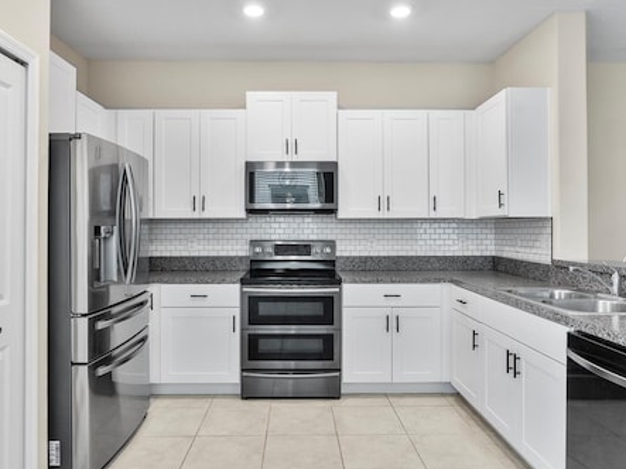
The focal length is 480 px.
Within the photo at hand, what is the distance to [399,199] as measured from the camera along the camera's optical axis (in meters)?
4.04

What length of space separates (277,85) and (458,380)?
9.39ft

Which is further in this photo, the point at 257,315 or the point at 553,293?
the point at 257,315

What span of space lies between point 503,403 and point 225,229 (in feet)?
8.55

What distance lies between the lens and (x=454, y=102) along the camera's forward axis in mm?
4403

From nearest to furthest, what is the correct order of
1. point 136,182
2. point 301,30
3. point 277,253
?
point 136,182 → point 301,30 → point 277,253

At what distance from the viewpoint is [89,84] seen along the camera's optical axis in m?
4.28

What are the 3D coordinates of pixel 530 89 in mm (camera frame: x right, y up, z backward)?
(1529, 1021, -3410)

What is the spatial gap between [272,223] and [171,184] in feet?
3.06

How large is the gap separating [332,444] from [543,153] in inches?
95.3

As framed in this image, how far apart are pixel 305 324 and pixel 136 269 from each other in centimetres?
135

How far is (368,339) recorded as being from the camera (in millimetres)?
3747

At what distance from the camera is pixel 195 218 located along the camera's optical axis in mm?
4022

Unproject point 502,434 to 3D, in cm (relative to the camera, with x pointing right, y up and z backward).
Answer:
(108, -114, -282)

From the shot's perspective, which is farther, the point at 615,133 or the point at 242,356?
the point at 615,133

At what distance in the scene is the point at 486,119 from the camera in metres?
3.78

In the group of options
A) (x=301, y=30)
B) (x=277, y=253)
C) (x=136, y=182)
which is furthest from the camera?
(x=277, y=253)

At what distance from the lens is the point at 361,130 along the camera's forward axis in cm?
401

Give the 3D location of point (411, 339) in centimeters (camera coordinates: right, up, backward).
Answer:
(76, -81, -376)

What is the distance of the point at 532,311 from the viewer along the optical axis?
2.44m

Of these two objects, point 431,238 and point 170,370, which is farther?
point 431,238

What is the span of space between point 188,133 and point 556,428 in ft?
10.6

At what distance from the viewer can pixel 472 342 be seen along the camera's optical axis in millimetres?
3305
